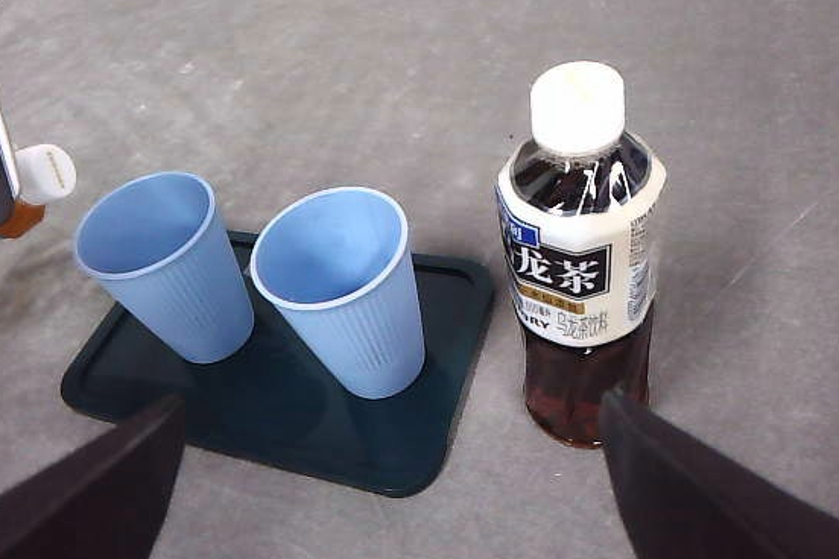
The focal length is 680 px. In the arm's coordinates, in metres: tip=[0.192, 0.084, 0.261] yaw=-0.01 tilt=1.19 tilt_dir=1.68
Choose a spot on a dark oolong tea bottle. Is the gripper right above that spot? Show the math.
Dark oolong tea bottle: at (578, 255)
Going straight down, the gripper lands: below the image
Gap right in the image ~ 0.046 m
Gap up in the image ~ 0.107 m
Image right, in the arm's axes = (cos(yaw), sin(yaw)) = (cos(-0.01), sin(-0.01)) = (1.000, -0.010)
Image up, in the arm's axes = (-sin(yaw), cos(yaw)) = (0.010, 1.000)
Move = gap right * image right + gap up * image up = 0.046 * (1.000, -0.010) + 0.107 * (0.010, 1.000) = (0.047, 0.107) m
Target = tip + move = (0.192, 0.084) + (0.047, 0.107) = (0.239, 0.191) m
Distance to move = sqrt(0.047**2 + 0.107**2) = 0.117 m
Lined up (within 0.02 m)? 0.117 >= 0.02, so no
